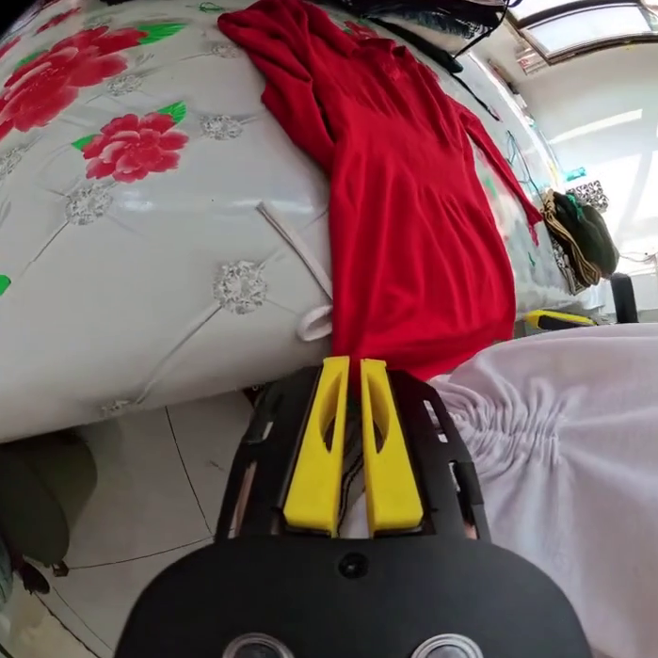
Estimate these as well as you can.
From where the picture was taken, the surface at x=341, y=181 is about 0.21 m away.
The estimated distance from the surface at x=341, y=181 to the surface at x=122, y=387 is 0.22 m.
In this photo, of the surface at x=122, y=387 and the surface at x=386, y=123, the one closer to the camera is the surface at x=122, y=387.
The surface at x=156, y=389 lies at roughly 0.15 m from the camera.
